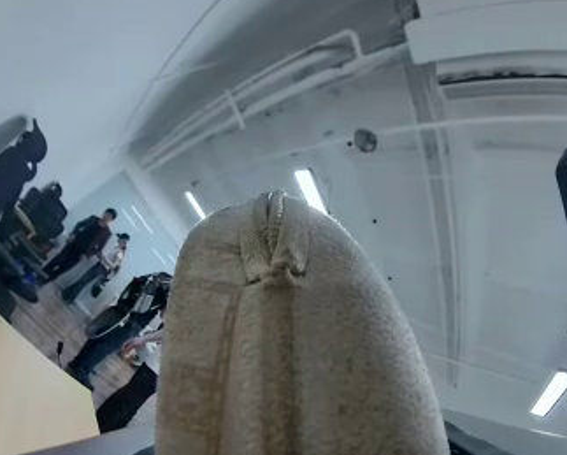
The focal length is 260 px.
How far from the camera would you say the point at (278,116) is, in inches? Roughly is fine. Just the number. 135
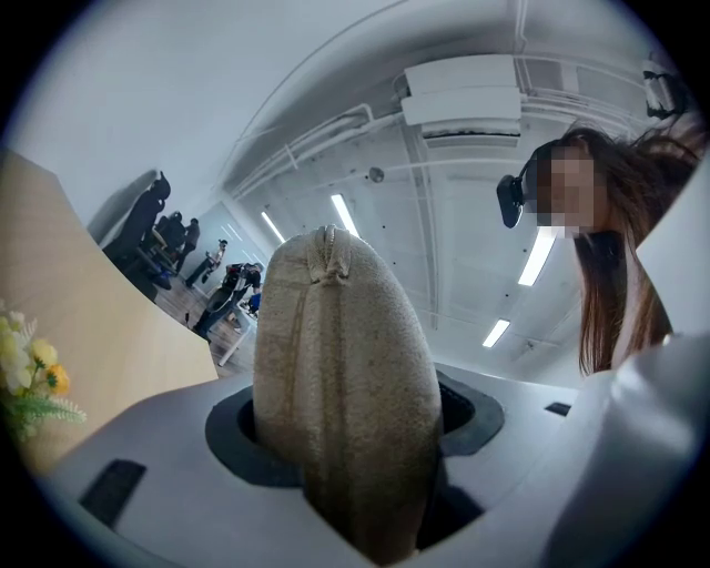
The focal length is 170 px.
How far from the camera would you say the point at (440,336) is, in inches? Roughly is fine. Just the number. 176
